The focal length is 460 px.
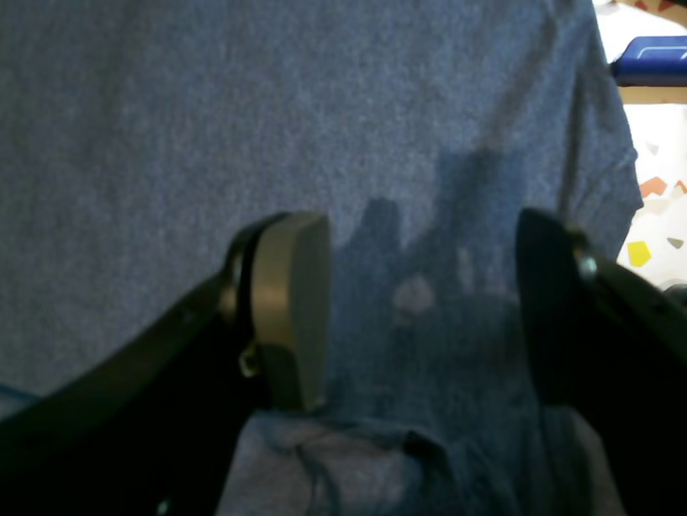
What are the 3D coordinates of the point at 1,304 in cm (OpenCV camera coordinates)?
(-14.8, 2.0, 22.9)

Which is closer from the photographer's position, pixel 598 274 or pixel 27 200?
pixel 598 274

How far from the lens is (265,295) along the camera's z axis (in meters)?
0.086

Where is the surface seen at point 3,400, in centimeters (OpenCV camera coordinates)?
(-14.5, 6.2, 22.6)

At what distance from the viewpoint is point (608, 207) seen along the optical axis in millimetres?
208

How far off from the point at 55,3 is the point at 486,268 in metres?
0.238

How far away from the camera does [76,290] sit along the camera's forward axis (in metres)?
0.227

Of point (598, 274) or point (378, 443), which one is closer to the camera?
point (598, 274)

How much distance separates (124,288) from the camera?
22.6cm

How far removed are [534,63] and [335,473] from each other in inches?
8.48

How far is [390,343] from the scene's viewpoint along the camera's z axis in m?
0.213

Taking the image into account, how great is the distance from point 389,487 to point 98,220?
176 mm

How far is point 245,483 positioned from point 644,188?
0.758 ft

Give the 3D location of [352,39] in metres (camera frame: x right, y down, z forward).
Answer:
(0.005, -0.107, 0.226)

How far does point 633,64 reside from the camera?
19.8 cm

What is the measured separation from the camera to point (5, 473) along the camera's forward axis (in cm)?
5.3

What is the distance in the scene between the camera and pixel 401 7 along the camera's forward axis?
0.741ft

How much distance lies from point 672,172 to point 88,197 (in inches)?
10.96

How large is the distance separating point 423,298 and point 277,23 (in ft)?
0.492

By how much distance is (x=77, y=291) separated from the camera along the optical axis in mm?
227

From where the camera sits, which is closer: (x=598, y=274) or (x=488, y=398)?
(x=598, y=274)
